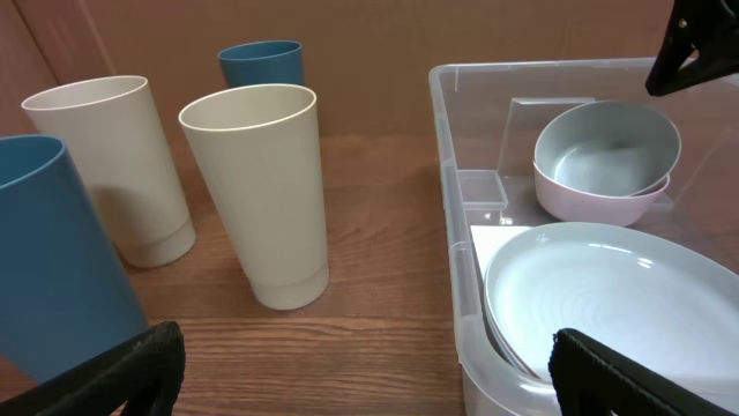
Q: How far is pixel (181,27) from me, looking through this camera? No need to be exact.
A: Roughly 53 centimetres.
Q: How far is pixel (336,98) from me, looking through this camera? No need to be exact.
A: Roughly 58 centimetres.
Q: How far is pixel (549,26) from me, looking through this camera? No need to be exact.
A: Roughly 51 centimetres.
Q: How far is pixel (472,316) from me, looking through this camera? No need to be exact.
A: Roughly 15 centimetres.
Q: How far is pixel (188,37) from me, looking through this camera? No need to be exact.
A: Roughly 54 centimetres.
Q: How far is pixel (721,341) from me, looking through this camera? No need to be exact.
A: Roughly 25 centimetres.
